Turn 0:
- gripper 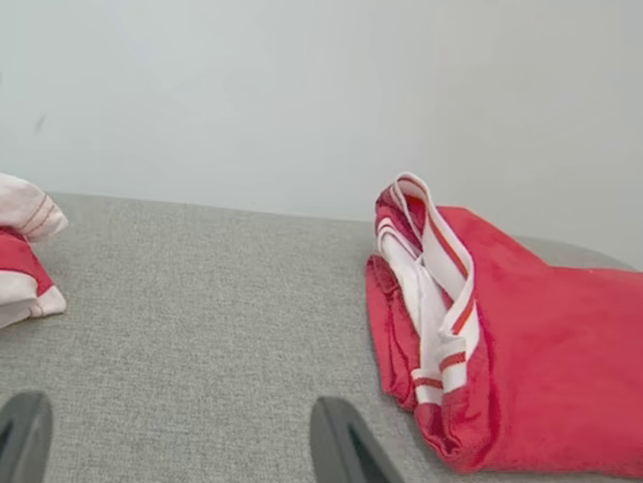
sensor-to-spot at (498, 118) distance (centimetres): 65
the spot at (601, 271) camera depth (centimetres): 37
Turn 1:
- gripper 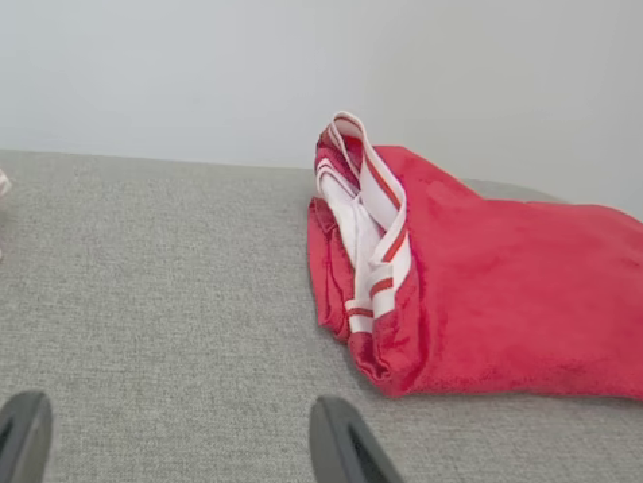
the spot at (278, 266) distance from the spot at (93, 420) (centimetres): 13
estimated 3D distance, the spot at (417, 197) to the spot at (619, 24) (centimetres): 42
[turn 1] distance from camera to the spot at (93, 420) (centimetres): 19
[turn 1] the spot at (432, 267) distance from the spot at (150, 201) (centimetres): 15
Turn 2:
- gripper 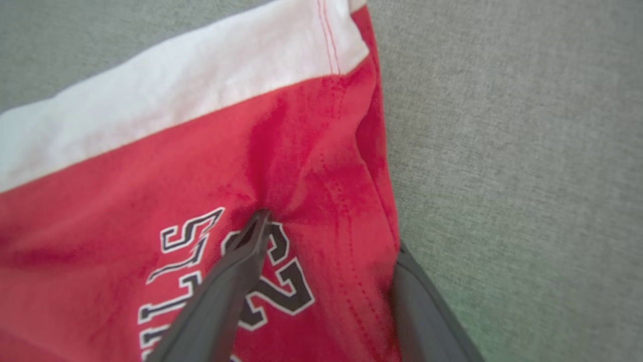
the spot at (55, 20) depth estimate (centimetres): 14
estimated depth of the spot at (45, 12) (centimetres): 15
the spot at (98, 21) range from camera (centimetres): 13
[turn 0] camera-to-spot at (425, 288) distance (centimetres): 30
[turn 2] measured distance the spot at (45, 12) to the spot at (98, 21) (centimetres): 6
